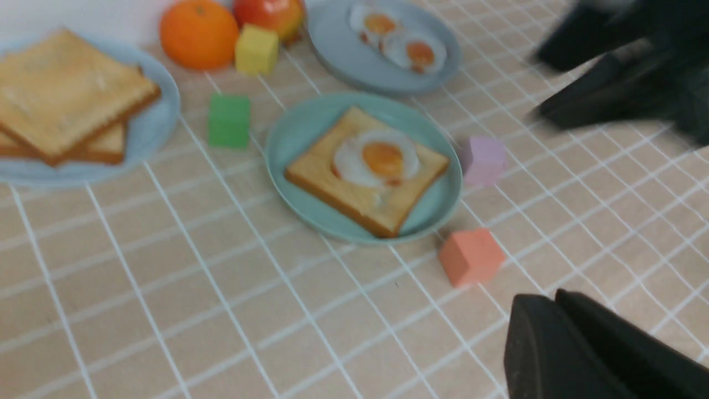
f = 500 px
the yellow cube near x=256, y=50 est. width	44 mm
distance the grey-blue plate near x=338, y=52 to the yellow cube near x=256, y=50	113 mm
